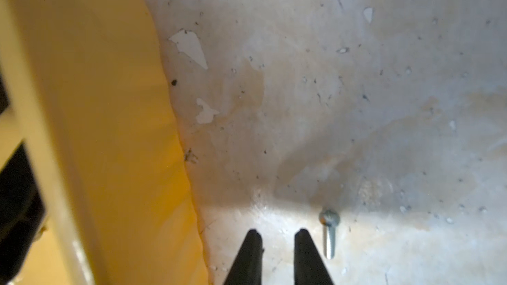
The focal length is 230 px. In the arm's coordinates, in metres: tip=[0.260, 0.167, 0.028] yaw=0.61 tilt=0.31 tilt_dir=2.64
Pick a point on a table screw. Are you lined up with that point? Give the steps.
Table screw: at (328, 234)
Spot straight below the gripper: (271, 213)
Error right in the picture ≈ 0.028 m
Error up in the picture ≈ -0.009 m
Picture right, in the arm's axes = (cos(yaw), sin(yaw)) = (cos(0.61), sin(0.61)) = (0.820, 0.573)
Picture up, in the arm's axes = (-sin(yaw), cos(yaw)) = (-0.573, 0.820)
Move = error right × picture right + error up × picture up = 0.028 × (0.820, 0.573) + (-0.009) × (-0.573, 0.820) = (0.028, 0.009) m
Goal = tip + move = (0.260, 0.167) + (0.028, 0.009) = (0.288, 0.176) m
Distance to move = √(0.028² + 0.009²) = 0.029 m
Lined up (within 0.02 m)? 0.029 ≥ 0.02, so no
